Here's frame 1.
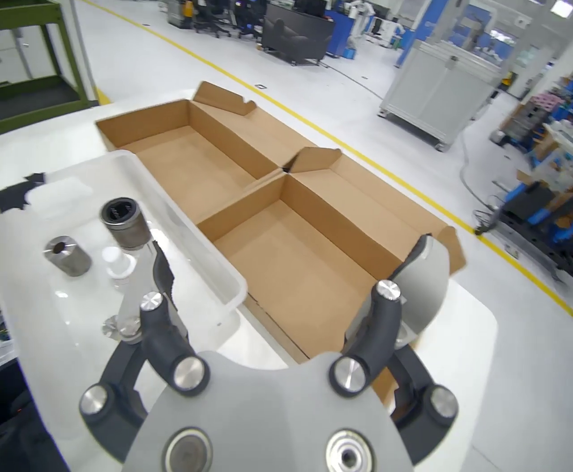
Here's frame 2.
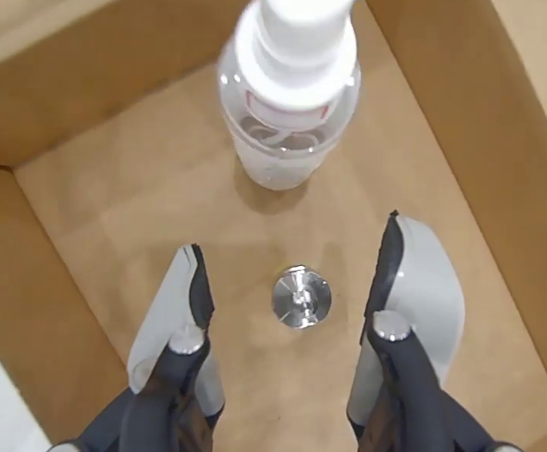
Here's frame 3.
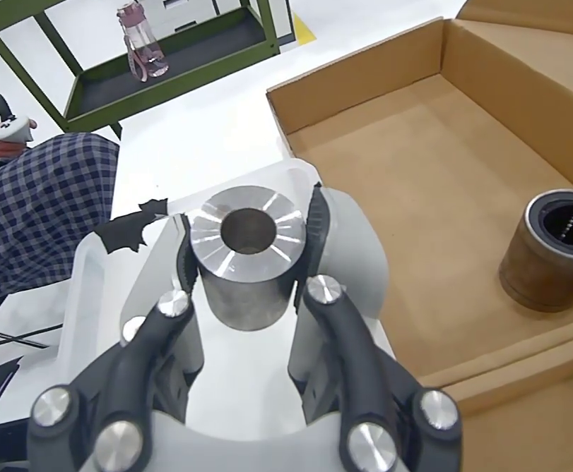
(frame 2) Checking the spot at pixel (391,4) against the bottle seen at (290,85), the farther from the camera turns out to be the spot at pixel (391,4).
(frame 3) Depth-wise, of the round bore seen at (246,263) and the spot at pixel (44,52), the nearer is the round bore seen at (246,263).
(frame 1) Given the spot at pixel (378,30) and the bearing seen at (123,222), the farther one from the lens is the spot at pixel (378,30).
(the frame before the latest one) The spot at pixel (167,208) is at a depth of nineteen centimetres.
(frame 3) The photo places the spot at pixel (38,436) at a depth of six centimetres.
